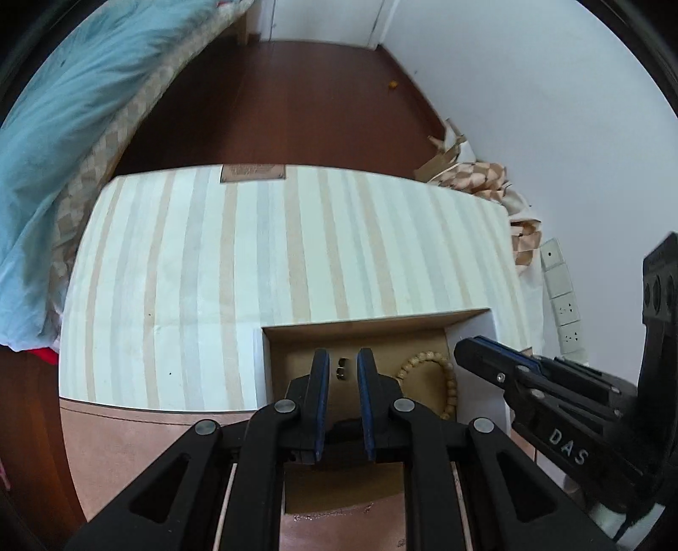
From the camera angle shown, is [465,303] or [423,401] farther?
[465,303]

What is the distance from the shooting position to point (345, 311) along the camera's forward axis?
0.233 meters

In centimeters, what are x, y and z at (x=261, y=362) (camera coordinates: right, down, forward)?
(-4.5, 4.2, 13.8)

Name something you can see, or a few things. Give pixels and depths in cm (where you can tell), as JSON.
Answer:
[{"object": "pale striped mat", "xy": [263, 254], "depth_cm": 23.4}, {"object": "pinkish-brown rug", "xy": [140, 449]}, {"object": "small ring", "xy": [342, 368]}]

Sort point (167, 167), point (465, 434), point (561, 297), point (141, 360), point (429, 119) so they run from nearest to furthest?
point (465, 434) < point (141, 360) < point (561, 297) < point (167, 167) < point (429, 119)

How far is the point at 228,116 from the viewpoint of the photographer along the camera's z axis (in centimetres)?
87.6

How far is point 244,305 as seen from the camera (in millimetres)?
216

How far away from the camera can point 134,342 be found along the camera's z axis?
17.9 cm

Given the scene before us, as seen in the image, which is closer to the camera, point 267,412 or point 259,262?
point 267,412

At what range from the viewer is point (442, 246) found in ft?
0.929

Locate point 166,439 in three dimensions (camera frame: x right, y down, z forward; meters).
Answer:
(-0.151, 0.131, 0.159)

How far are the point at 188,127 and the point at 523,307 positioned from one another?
1259mm

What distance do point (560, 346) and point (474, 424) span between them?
82.4 centimetres

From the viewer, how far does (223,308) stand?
0.691 ft

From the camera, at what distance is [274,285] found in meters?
0.227

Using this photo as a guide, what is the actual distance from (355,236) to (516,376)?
0.199m

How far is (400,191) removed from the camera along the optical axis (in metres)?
0.297

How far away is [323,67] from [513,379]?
1.788 meters
